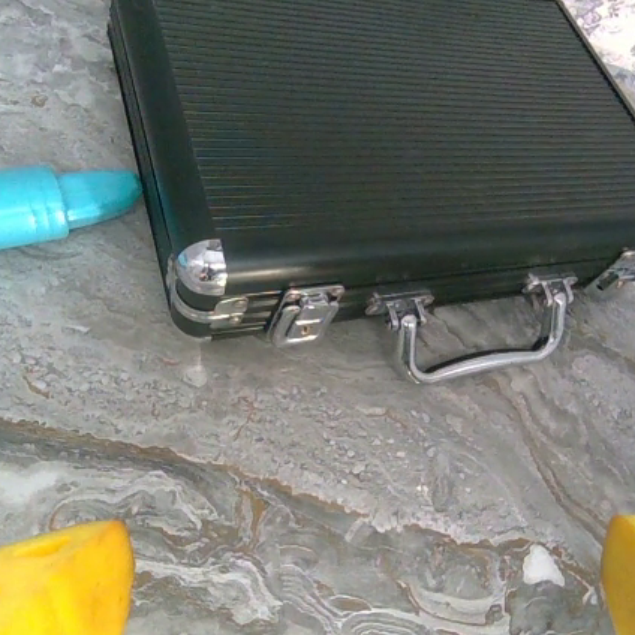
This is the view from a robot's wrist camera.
Prompt: In gripper terms, how much left/right and up/down until the tool tip points at the black case @ 394,120?
a) 1.4 cm right; 4.1 cm up b) 1.4 cm right; 4.1 cm down
Response: a)

Prompt: Report the distance the black case @ 394,120 lies ahead of the fingertips along the gripper's heading.
a) 50.6 cm b) 23.0 cm
Response: b)

